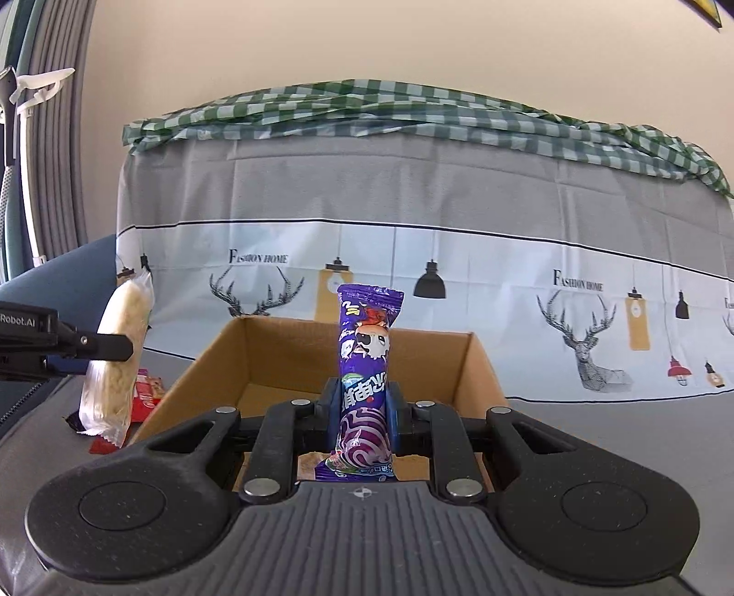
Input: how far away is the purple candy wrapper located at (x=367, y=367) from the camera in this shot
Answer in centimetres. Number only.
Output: 14.1
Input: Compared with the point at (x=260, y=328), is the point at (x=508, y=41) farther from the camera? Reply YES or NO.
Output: YES
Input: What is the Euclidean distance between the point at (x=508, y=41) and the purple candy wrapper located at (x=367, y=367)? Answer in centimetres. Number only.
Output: 88.7
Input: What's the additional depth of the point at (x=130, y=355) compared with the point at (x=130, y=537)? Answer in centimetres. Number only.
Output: 14.7
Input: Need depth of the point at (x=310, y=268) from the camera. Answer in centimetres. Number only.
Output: 61.0
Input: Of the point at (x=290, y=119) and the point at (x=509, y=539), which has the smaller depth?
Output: point at (x=509, y=539)
